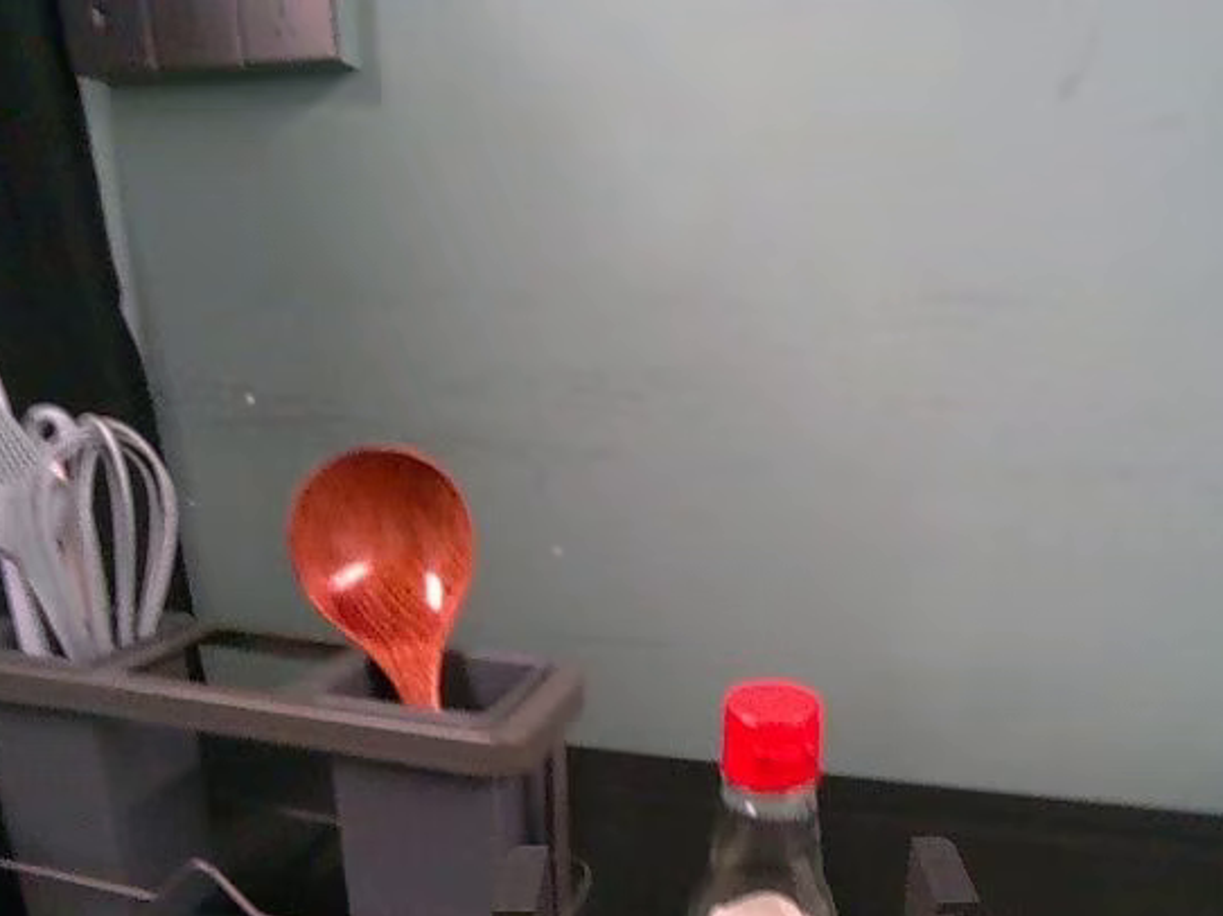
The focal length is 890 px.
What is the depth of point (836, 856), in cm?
47.2
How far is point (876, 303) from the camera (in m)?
0.755
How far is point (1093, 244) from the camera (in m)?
0.712
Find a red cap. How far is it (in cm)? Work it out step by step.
Pixel: (772, 716)
Edge pixels: (771, 682), (771, 790)
Size in pixels = 790 - 682 = 108 px
True size ~ 3.2 cm
Distance = focal length * true size / size in pixels = 890 * 3.2 / 108 = 26.4 cm
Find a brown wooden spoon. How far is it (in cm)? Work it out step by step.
Pixel: (382, 535)
Edge pixels: (356, 644), (406, 449)
Size in pixels = sqrt((406 - 356)**2 + (644 - 449)**2) = 201 px
True size ~ 6.8 cm
Distance = focal length * true size / size in pixels = 890 * 6.8 / 201 = 30.1 cm
